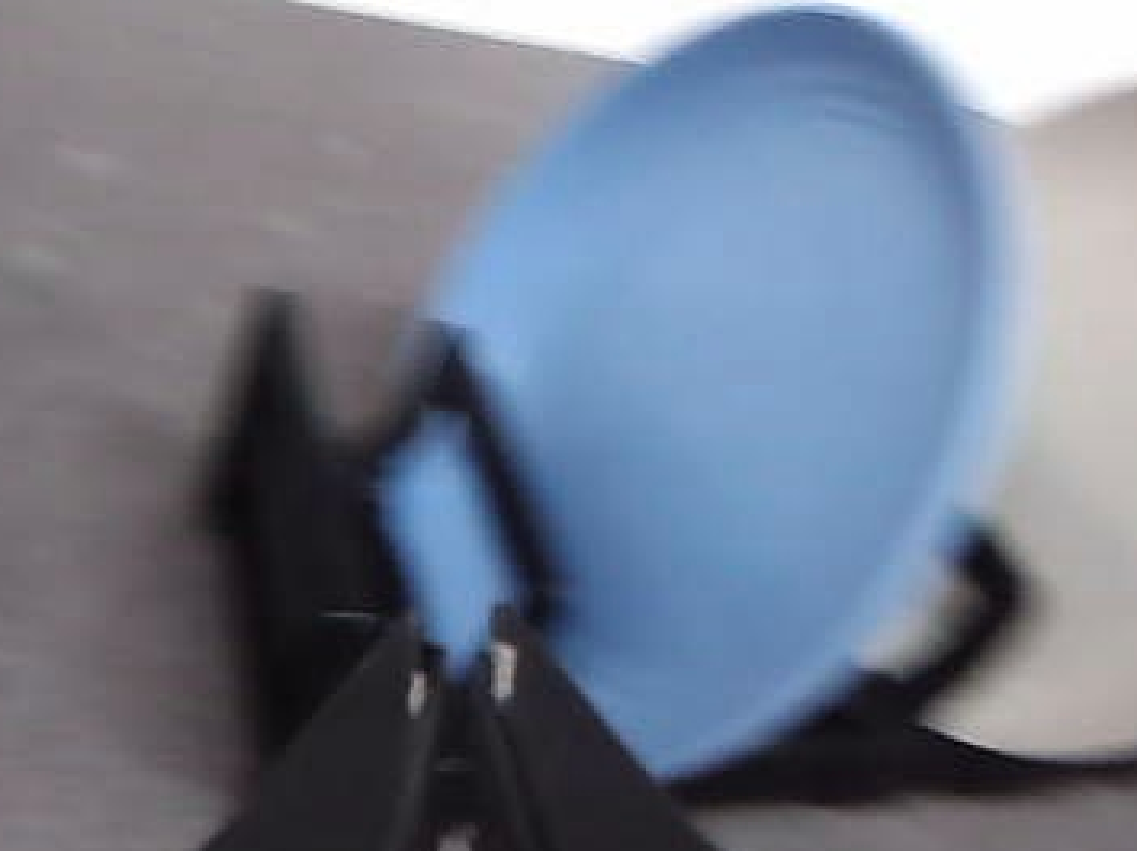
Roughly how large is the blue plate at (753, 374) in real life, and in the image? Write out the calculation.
Actual size ≈ 16.1 cm
Opposite edges: (554, 547), (993, 129)
Apparent size = √((993 − 554)² + (547 − 129)²) = 606 px
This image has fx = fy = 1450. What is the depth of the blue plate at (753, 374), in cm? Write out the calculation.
Distance = focal length × actual size / apparent size = 1450 × 16.1 / 606 = 38.5 cm
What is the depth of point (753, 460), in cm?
37.7
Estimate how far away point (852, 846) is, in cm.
38.8
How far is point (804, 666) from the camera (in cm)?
31.6
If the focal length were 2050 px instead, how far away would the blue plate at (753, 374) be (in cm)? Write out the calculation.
Distance = focal length × actual size / apparent size = 2050 × 16.1 / 606 = 54.5 cm
